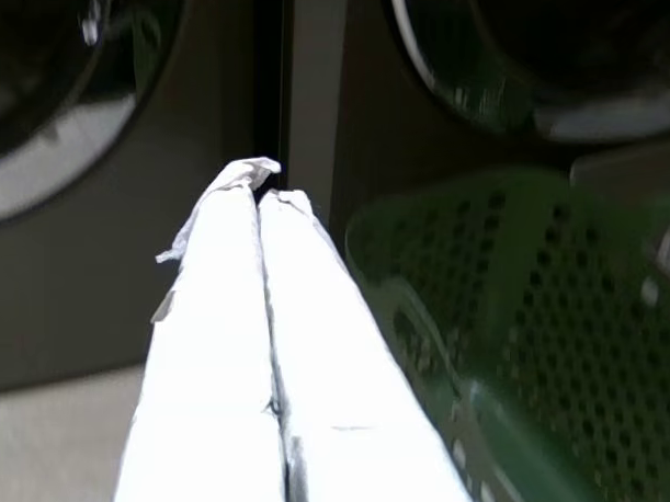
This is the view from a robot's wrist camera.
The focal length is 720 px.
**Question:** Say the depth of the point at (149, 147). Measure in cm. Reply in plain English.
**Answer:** The point at (149, 147) has a depth from the camera of 71.8 centimeters.

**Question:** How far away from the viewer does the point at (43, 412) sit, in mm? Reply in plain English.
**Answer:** The point at (43, 412) has a depth from the camera of 870 millimeters.

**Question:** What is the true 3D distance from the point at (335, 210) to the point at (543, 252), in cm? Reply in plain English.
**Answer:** The direct distance between the point at (335, 210) and the point at (543, 252) works out to 23.1 centimeters.

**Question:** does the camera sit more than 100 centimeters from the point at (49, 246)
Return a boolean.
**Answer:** false

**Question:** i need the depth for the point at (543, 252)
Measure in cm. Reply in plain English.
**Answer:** From the lens, the point at (543, 252) is about 84.6 centimeters away.

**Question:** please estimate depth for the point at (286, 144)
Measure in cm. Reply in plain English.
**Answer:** Relative to the camera, the point at (286, 144) sits at a depth of 79.0 centimeters.

